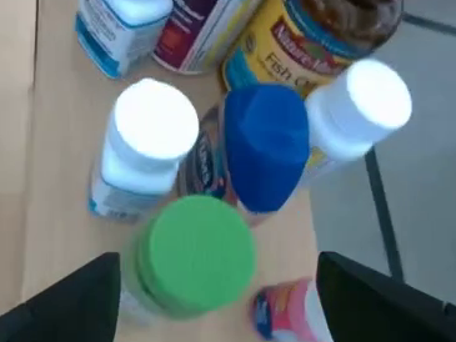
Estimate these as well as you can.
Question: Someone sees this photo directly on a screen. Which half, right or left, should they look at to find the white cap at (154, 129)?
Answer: left

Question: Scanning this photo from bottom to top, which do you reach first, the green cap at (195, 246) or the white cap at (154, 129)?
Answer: the green cap

